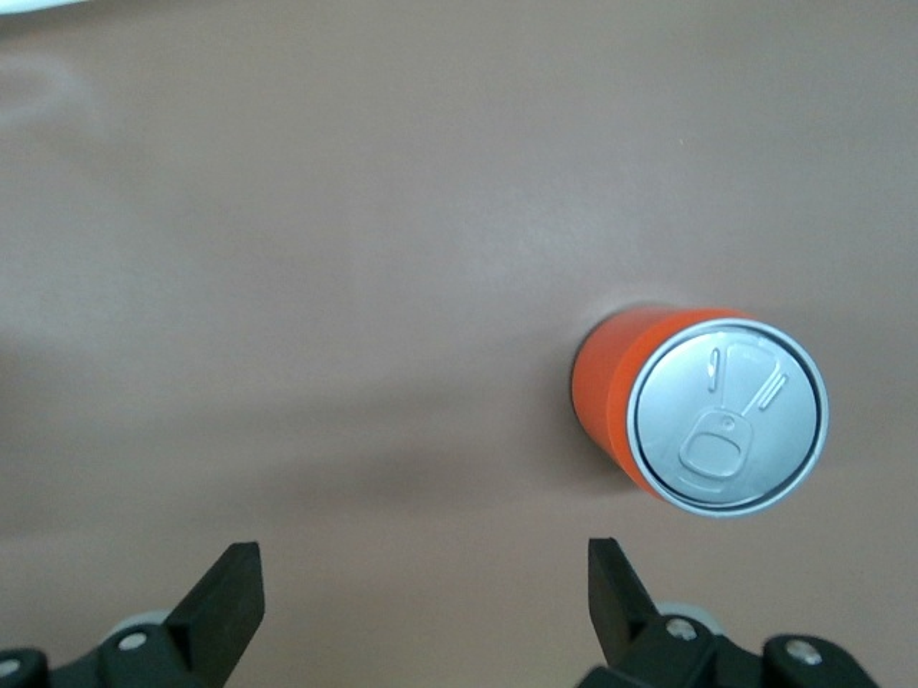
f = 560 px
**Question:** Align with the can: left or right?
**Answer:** Right

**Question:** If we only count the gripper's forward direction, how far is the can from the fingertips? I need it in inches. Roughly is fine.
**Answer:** 11 inches

